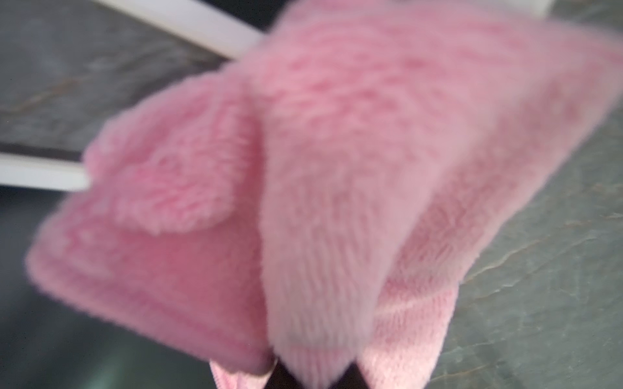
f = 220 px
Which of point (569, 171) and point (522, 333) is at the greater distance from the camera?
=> Point (522, 333).
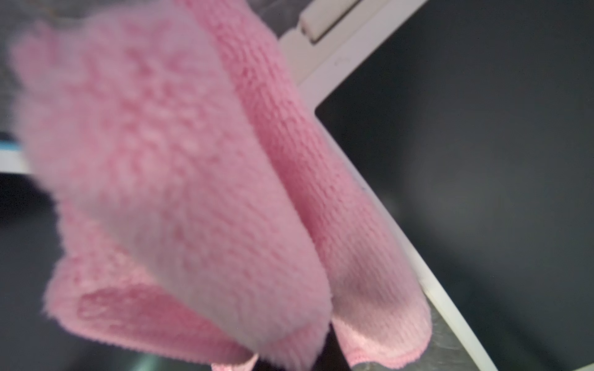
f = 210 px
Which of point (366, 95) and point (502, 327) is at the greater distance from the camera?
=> Point (502, 327).
